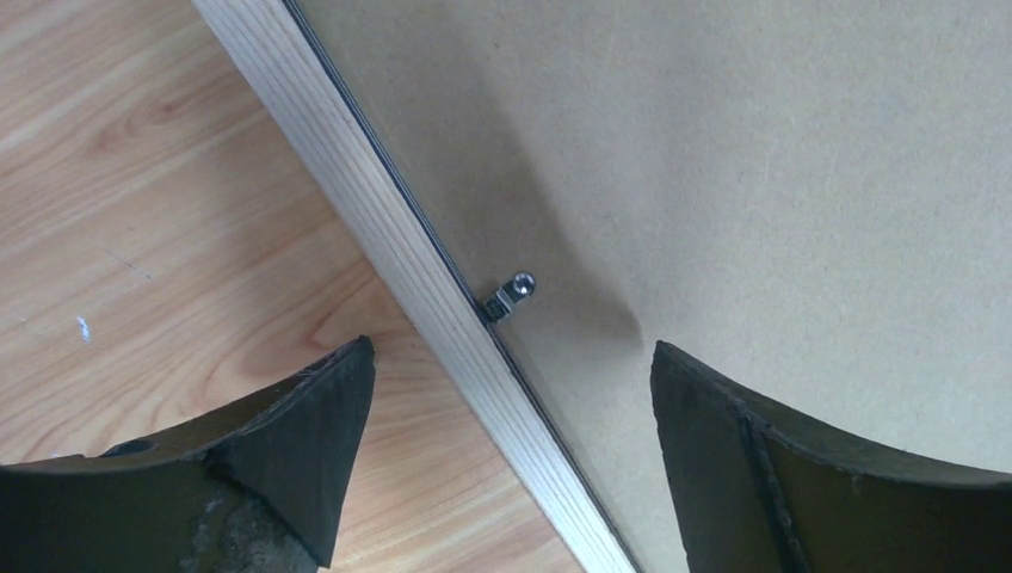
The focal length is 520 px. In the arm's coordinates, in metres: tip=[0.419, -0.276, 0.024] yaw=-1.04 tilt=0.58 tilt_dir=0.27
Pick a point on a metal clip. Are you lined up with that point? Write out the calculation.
Metal clip: at (514, 291)
Going straight down, the gripper lands at: (507, 342)
Offset right in the image ≈ 0.002 m
Offset up in the image ≈ 0.016 m
Image right, in the arm's axes = (cos(yaw), sin(yaw)) = (cos(-1.04), sin(-1.04)) = (0.506, -0.862)
Image up, in the arm's axes = (-sin(yaw), cos(yaw)) = (0.862, 0.506)
Move = offset right · image right + offset up · image up = 0.002 · (0.506, -0.862) + 0.016 · (0.862, 0.506) = (0.015, 0.006) m
Goal = tip + move = (0.419, -0.276) + (0.015, 0.006) = (0.434, -0.270) m
Length of the move = √(0.015² + 0.006²) = 0.016 m
Lined up (within 0.02 m)? 0.016 < 0.02, so yes
